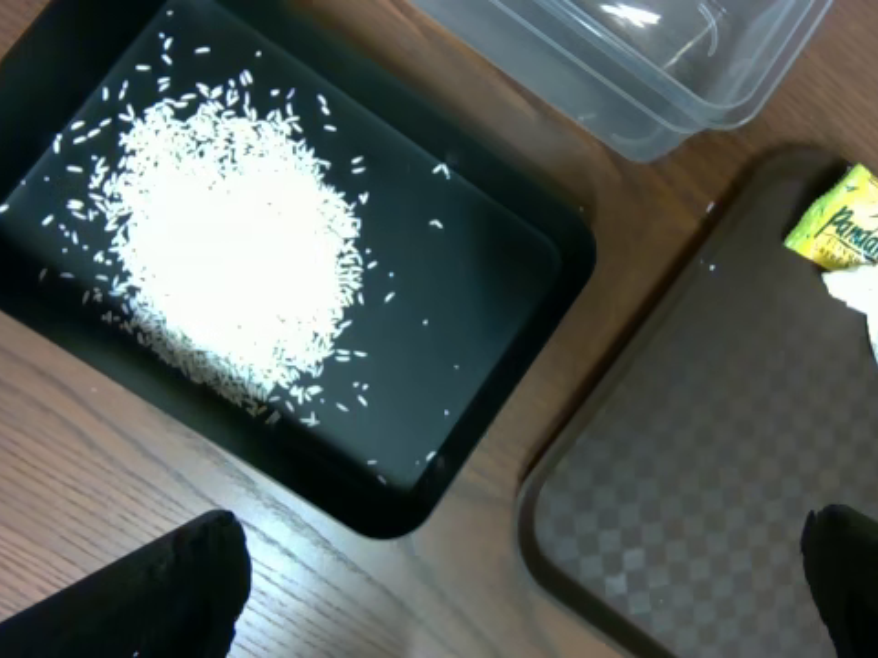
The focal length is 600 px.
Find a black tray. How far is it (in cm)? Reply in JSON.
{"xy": [480, 256], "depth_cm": 32.5}
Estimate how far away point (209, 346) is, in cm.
30.4
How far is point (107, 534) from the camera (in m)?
0.30
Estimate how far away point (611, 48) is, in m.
0.24
